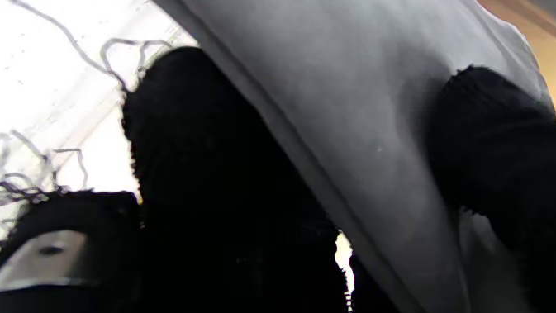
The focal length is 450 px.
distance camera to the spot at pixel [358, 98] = 0.086 meters
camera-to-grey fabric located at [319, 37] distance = 0.086 meters
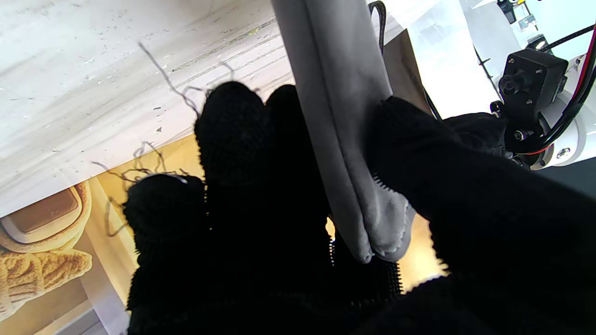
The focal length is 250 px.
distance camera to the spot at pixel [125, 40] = 0.207 meters
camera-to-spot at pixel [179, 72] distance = 0.300 meters
